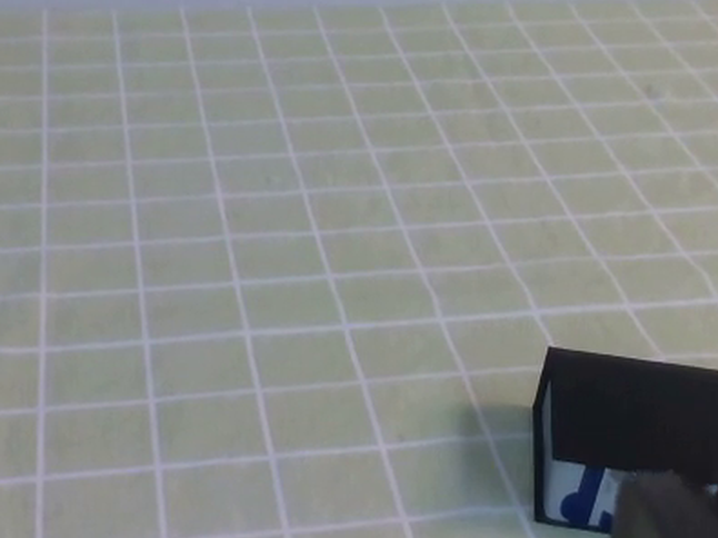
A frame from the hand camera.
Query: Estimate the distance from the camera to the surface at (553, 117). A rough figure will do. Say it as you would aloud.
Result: seventy-four centimetres
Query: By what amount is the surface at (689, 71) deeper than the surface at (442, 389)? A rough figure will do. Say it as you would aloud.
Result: twenty-nine centimetres
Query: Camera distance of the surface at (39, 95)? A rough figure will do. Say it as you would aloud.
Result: seventy-two centimetres
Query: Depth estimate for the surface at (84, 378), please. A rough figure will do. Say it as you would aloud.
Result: fifty centimetres
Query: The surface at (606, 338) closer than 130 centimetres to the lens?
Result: yes
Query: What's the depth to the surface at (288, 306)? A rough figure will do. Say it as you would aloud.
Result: fifty-six centimetres
